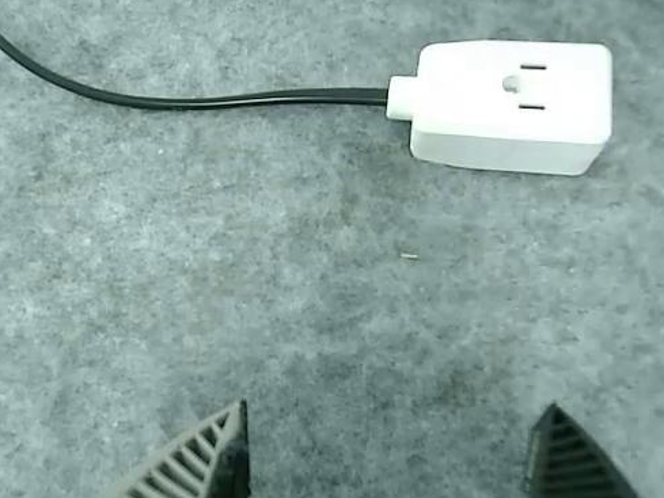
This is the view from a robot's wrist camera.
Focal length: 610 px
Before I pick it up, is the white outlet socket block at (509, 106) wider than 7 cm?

nope

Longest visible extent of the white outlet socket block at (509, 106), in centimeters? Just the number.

5.6

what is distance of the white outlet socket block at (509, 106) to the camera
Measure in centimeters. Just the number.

15.6

